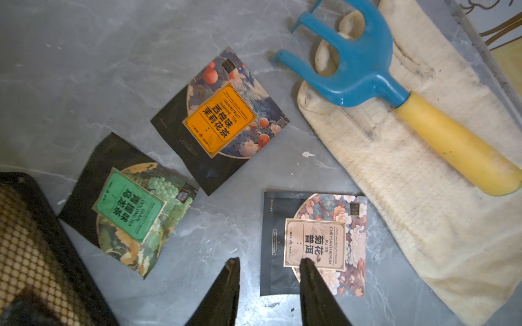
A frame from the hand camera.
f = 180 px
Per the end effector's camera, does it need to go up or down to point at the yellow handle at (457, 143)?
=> Up.
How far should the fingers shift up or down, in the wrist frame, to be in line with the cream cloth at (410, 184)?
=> Up 2mm.
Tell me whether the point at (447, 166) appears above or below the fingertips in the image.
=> Above.
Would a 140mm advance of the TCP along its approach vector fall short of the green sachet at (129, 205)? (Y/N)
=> N.
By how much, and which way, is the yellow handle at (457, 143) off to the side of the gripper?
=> Right 143mm.
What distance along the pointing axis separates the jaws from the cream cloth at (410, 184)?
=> Approximately 74mm.
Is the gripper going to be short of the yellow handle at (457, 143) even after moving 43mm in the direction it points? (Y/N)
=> Y.
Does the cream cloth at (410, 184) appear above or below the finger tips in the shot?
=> Above.
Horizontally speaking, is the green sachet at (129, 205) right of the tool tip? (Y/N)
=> N.
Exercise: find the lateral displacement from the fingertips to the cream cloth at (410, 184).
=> Right 123mm.
